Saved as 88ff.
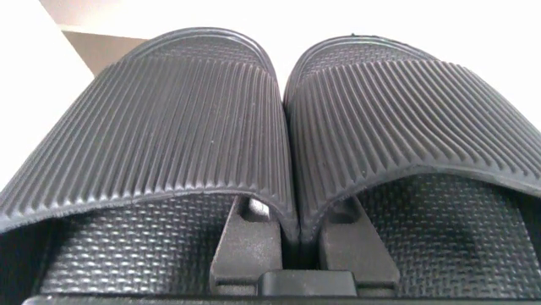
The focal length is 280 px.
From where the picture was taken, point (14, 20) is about 10.1 inches away.
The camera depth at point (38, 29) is 10.6 inches.
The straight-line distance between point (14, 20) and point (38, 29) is 0.7 inches.
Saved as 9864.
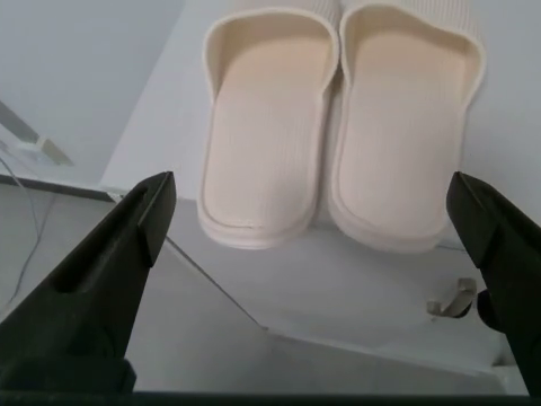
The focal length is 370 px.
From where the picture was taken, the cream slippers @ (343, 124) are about 10.4 inches away.
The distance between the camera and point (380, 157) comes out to 10.0 inches.
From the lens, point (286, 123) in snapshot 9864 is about 10.7 inches away.
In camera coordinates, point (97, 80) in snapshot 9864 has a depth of 27.2 inches.
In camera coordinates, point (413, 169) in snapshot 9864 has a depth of 9.8 inches.
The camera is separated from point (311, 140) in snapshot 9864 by 10.4 inches.
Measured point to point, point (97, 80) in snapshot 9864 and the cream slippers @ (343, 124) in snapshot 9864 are 23.2 inches apart.
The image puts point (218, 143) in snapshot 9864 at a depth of 10.7 inches.
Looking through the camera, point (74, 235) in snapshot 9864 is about 47.1 inches away.
